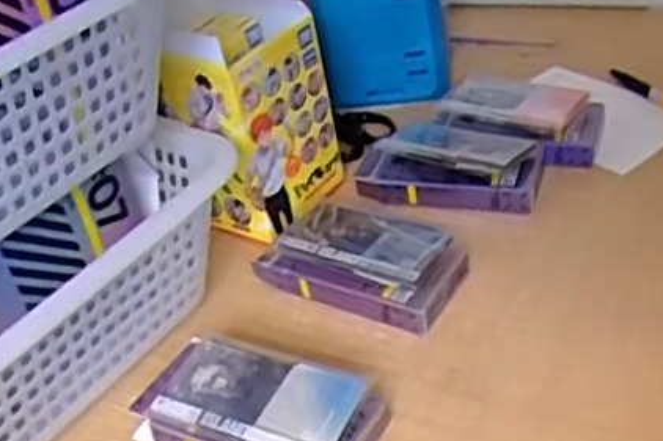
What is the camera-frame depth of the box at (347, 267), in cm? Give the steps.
Edge pixels: (280, 236), (455, 292)
Physical size parallel to the image plane ≈ 11.4 cm
Apparent size = sqrt((455 - 280)^2 + (292 - 236)^2) = 184 px
Focal length ≈ 900 px
Distance from the camera = focal length * physical size / apparent size = 900 * 11.4 / 184 = 55.8 cm
